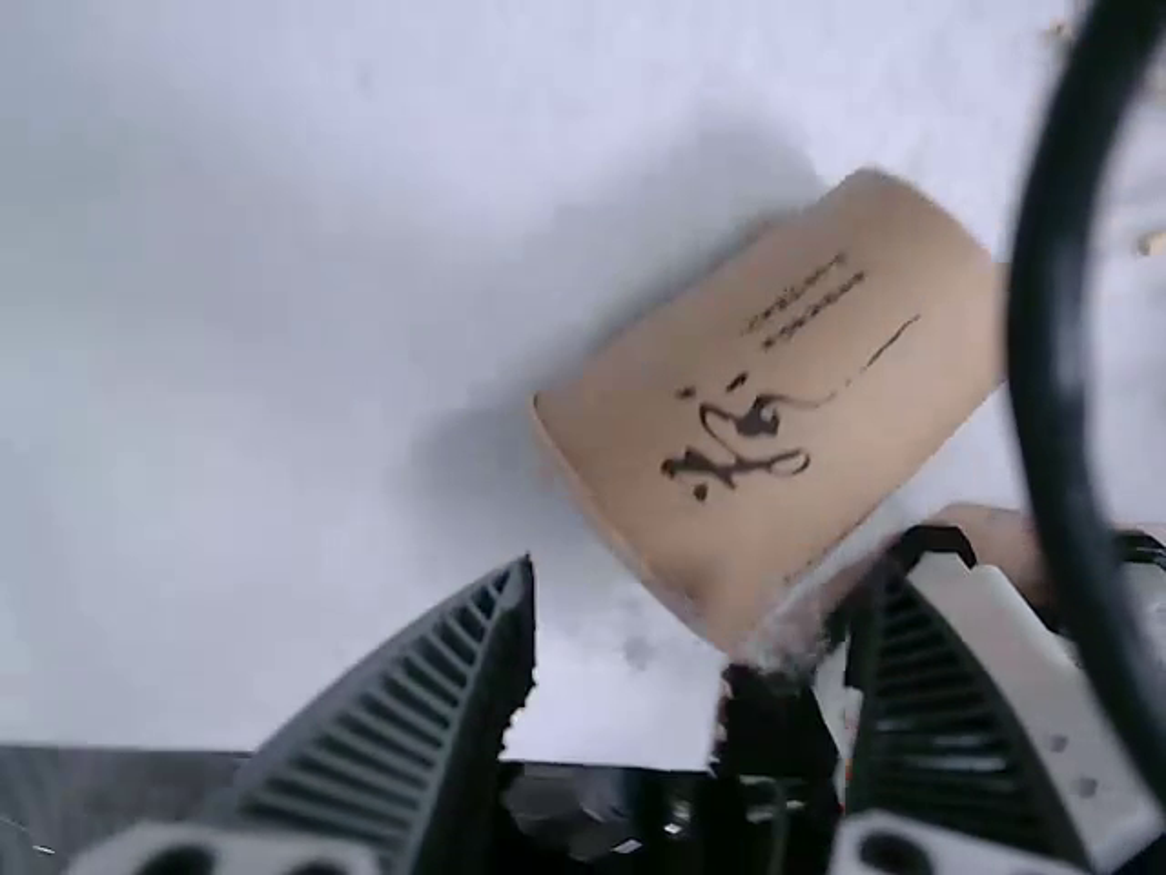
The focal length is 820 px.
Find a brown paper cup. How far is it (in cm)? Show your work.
Position in the image: (758, 411)
Edges: (613, 543), (947, 215)
Apparent size = sqrt((947 - 613)**2 + (543 - 215)**2) = 468 px
Actual size ~ 8.6 cm
Distance from the camera = focal length * actual size / apparent size = 820 * 8.6 / 468 = 15.1 cm
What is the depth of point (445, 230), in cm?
19.9
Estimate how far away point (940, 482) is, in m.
0.22
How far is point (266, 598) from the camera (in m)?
0.24
